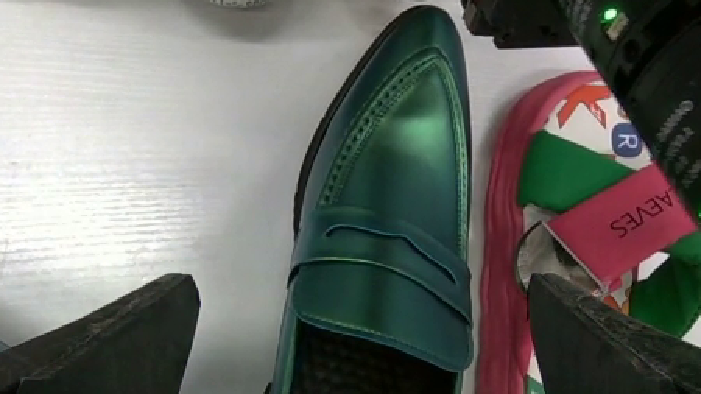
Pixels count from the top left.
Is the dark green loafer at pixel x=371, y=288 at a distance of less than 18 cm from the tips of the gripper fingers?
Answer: Yes
